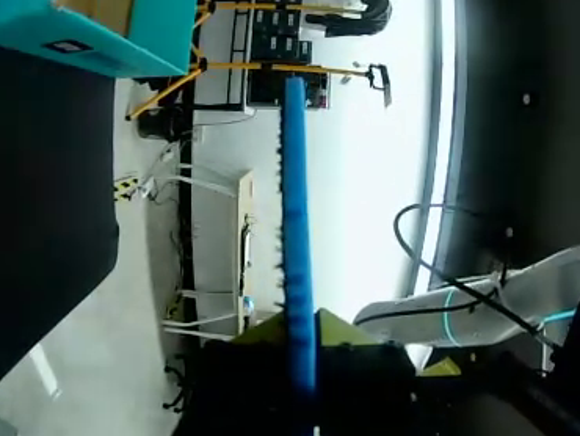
**Question:** Along the viewing direction, how far away is the spot at pixel (461, 105) (metres)? Digits only.
**Answer:** 2.59

**Question:** How far is the spot at pixel (340, 65) from me, looking through this camera (metres)? Digits only.
**Answer:** 2.81

**Question:** In this picture, how far from the camera is the spot at pixel (565, 195) (metres)? Digits only.
**Answer:** 2.08

**Question:** hey which is further back, the spot at pixel (433, 82) or the spot at pixel (66, 27)
**Answer:** spot at pixel (433, 82)

**Question:** Which would the camera see as farther away: the spot at pixel (389, 52) or the spot at pixel (210, 330)?
**Answer:** spot at pixel (210, 330)

